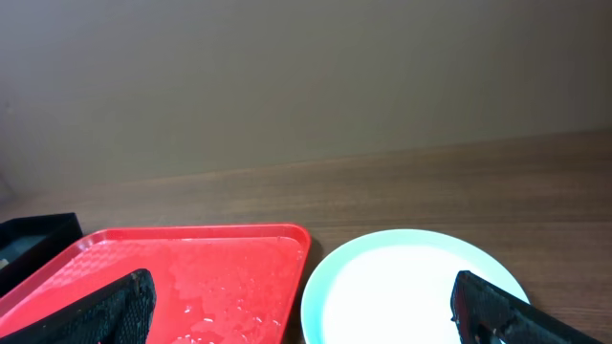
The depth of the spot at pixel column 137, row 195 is 67.5 cm.
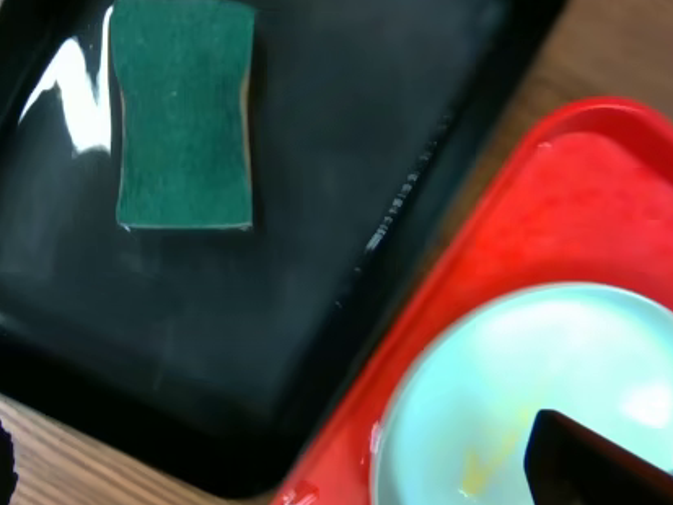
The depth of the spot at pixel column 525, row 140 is 25.0 cm.
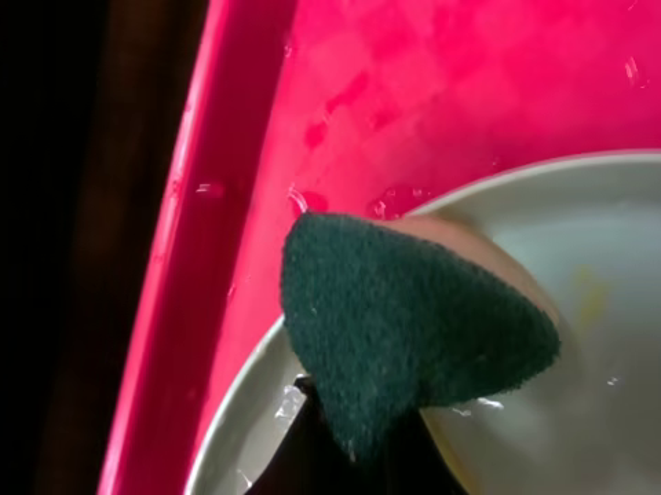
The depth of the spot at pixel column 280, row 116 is 10.8 cm.
